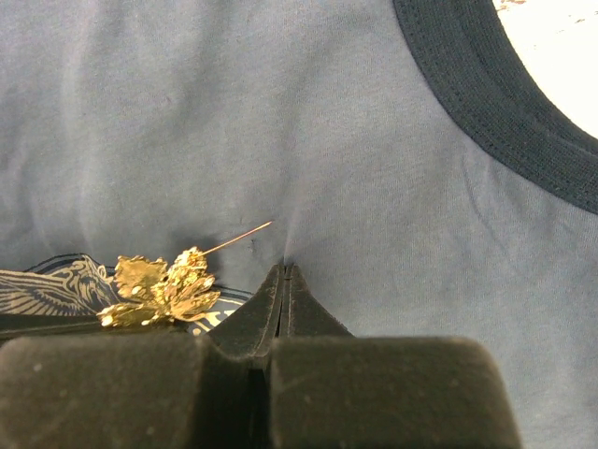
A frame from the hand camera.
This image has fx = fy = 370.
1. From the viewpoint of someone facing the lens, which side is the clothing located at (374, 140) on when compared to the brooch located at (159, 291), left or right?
left
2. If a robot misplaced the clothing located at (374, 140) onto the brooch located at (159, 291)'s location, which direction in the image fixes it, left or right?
right
